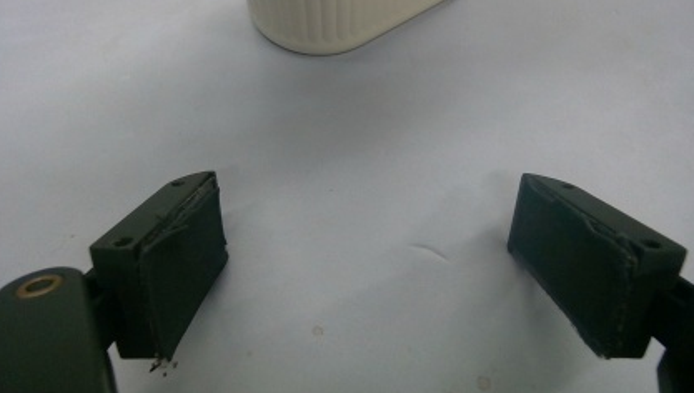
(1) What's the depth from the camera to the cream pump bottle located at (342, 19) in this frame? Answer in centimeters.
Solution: 12.2 cm
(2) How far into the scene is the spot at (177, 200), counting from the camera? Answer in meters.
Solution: 0.076 m
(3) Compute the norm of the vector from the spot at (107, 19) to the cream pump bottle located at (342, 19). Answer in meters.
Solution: 0.093 m
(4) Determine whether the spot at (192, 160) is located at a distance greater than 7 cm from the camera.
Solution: yes
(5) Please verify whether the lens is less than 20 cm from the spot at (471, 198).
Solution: yes
